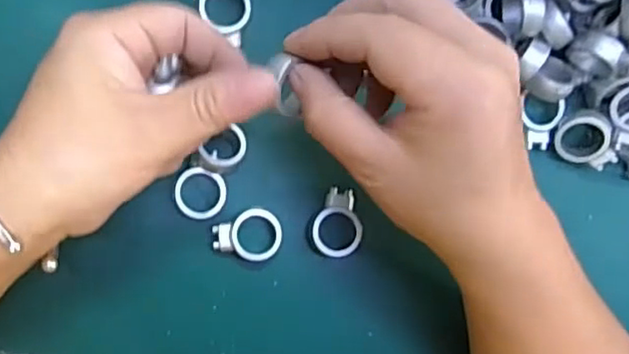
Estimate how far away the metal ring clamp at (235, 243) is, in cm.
30.6
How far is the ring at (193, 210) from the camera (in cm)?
30.0
